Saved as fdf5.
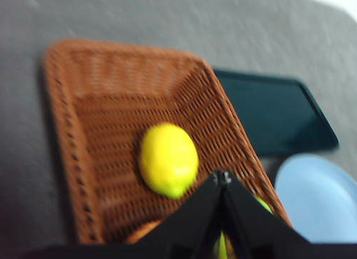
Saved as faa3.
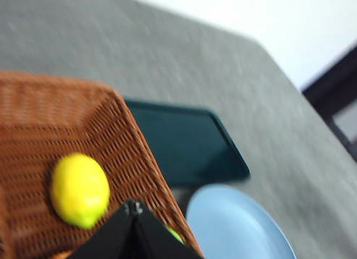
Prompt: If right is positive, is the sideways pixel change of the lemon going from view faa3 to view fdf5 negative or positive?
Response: positive

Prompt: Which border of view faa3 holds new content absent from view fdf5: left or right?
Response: right

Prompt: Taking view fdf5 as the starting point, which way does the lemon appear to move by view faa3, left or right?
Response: left

